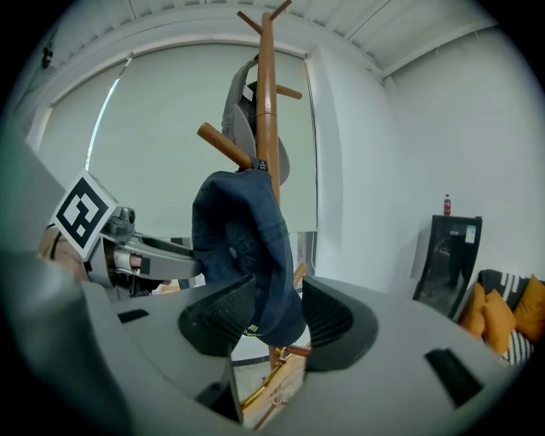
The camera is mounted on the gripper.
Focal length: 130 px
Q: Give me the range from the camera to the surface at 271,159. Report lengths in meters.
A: In camera coordinates, the surface at 271,159 has a depth of 0.167 m.
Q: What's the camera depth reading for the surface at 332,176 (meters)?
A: The range from the camera to the surface at 332,176 is 0.745 m.
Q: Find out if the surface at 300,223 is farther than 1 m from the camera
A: no
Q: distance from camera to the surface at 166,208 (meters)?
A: The distance between the lens and the surface at 166,208 is 0.591 m.
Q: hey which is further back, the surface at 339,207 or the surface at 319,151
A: Seen from the camera, of the surface at 339,207 and the surface at 319,151 the further one is the surface at 319,151.
